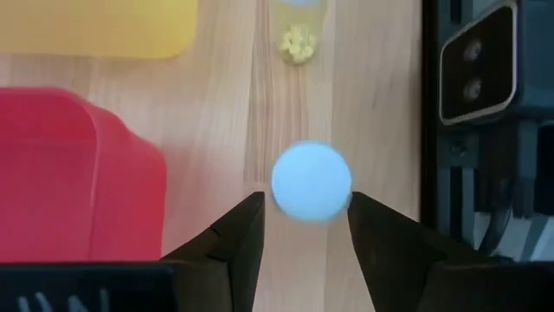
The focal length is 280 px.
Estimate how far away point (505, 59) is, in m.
0.105
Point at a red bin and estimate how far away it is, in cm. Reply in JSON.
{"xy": [83, 170], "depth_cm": 15.5}
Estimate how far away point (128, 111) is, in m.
0.158
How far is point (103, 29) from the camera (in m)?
0.162
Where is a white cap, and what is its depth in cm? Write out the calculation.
Pixel: (310, 174)
Edge pixels: (272, 181), (351, 181)
Apparent size = 351 - 272 = 79 px
True size ≈ 2.8 cm
Distance from the camera = focal length · true size / apparent size = 280 · 2.8 / 79 = 9.9 cm
